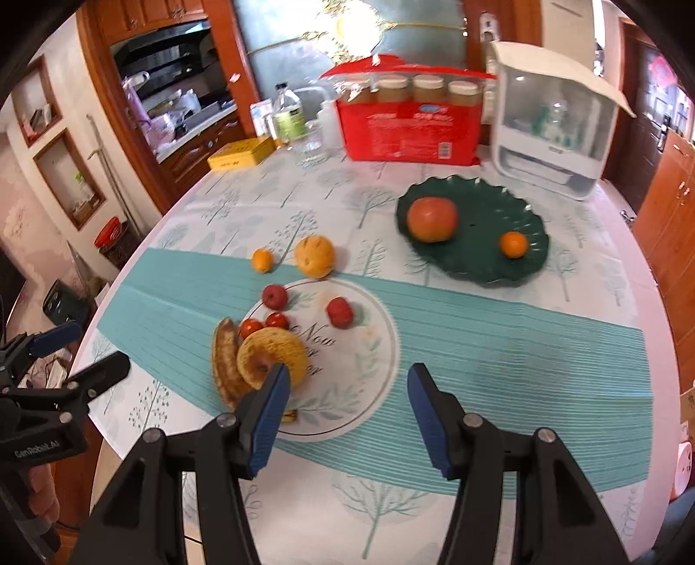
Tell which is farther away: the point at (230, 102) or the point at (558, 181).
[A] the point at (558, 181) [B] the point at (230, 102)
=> [B] the point at (230, 102)
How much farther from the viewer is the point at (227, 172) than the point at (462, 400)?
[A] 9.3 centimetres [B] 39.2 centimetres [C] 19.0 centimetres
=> [B] 39.2 centimetres
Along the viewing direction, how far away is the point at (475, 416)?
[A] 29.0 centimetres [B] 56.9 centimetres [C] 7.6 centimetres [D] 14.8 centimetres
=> [C] 7.6 centimetres
